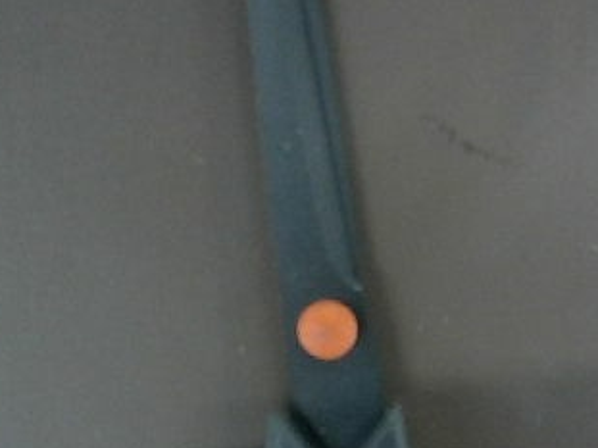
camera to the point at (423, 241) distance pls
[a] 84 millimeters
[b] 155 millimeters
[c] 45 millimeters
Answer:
[b]
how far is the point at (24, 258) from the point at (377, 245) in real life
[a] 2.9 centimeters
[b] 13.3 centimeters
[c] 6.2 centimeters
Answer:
[c]
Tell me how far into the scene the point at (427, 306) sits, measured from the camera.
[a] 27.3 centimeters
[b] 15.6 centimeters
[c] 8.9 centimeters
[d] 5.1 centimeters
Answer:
[b]
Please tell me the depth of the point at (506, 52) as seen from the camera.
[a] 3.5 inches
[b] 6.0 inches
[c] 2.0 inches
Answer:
[b]
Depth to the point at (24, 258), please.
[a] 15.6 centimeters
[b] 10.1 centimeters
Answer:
[a]
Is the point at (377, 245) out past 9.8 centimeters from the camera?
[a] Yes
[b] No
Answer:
[a]
